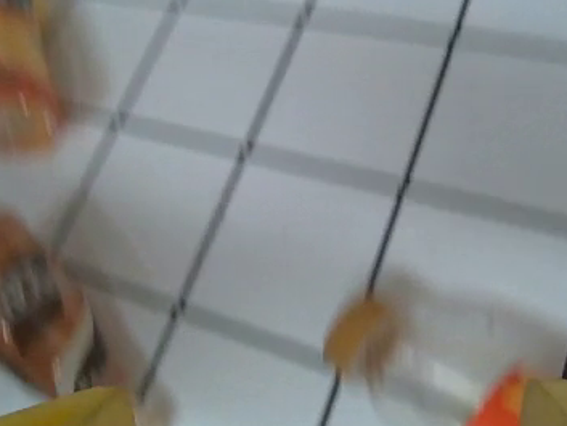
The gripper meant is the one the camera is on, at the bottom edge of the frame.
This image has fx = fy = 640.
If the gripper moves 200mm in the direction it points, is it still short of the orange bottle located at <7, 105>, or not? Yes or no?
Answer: Yes
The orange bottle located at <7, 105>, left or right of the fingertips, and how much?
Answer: 188mm to the left to line up with the orange bottle located at <7, 105>.
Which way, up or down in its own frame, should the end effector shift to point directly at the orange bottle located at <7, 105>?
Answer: In the end effector's frame, pointing straight at the orange bottle located at <7, 105> requires the gripper to move down.
